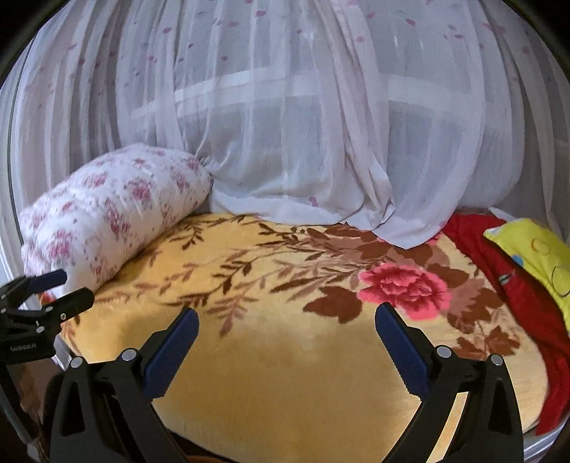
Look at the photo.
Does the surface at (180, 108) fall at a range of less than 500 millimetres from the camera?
No.
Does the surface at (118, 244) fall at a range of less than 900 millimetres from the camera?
Yes.
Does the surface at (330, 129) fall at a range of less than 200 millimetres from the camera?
No.
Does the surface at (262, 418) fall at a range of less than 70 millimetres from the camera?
No.
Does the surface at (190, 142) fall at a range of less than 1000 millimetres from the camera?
Yes.
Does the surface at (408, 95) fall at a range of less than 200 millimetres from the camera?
No.
